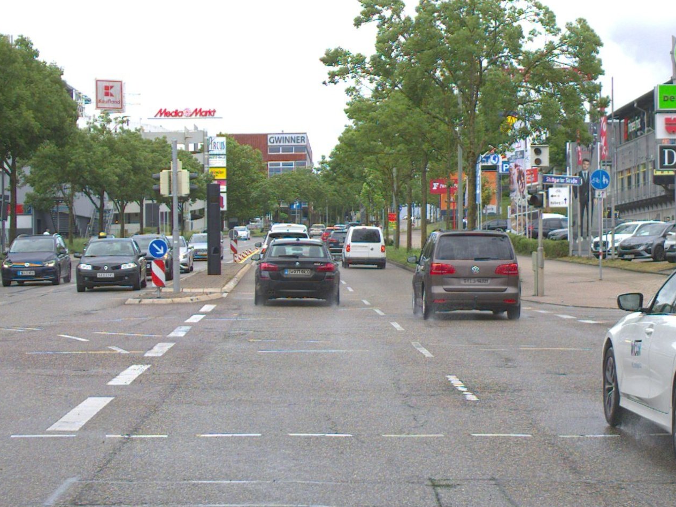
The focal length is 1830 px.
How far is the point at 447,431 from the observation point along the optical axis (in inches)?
548

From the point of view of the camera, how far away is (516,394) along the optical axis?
56.8ft

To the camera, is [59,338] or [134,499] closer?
[134,499]

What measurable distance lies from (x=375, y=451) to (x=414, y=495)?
218 centimetres

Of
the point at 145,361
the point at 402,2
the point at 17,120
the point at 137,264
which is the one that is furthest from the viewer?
the point at 17,120

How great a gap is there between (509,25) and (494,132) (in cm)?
992

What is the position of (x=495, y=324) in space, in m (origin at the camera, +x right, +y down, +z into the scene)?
(2.47, 1.11, 28.81)

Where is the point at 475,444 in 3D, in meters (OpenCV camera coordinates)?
(0.99, 1.37, 13.20)

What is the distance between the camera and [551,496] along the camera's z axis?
34.6ft

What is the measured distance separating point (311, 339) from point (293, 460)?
1340 cm

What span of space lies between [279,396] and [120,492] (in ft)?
20.8

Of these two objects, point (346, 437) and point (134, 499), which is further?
point (346, 437)

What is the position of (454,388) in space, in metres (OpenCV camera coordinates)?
(1.14, 1.30, 17.89)

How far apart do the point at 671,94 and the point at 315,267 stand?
26.6 m

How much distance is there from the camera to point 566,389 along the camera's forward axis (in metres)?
17.9

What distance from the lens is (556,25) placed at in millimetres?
57575

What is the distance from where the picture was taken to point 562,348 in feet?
78.0

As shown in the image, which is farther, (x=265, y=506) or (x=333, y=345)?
(x=333, y=345)

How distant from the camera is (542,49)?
2327 inches

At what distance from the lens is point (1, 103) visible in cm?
7823

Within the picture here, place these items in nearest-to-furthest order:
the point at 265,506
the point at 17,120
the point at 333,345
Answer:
1. the point at 265,506
2. the point at 333,345
3. the point at 17,120

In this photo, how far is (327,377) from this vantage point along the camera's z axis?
61.9 feet

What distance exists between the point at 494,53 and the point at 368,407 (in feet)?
134
